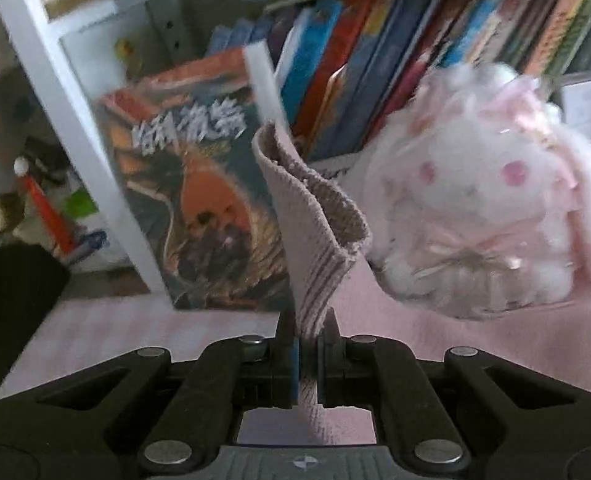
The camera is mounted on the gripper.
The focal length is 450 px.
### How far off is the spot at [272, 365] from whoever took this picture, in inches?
About 3.7in

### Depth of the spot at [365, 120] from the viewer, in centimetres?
About 44.5cm

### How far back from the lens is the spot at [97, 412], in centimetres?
About 6.5cm

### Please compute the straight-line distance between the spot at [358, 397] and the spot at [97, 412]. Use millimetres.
About 53mm

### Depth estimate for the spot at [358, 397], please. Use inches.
About 3.7in

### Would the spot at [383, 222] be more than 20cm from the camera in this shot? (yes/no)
Yes

